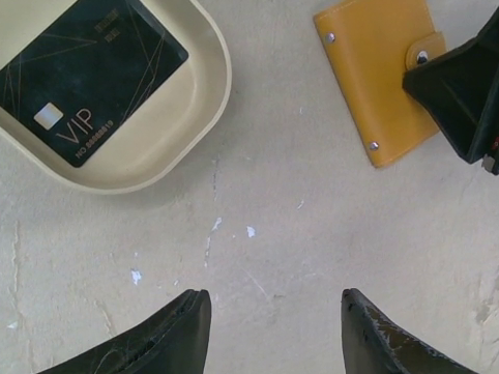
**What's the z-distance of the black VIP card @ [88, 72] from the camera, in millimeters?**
About 222 mm

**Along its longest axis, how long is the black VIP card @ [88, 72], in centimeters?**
About 8.4 cm

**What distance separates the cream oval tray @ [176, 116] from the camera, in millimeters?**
About 246 mm

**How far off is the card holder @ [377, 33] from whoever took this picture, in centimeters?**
About 27.5 cm

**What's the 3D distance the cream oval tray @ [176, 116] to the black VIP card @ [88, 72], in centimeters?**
About 4.8 cm

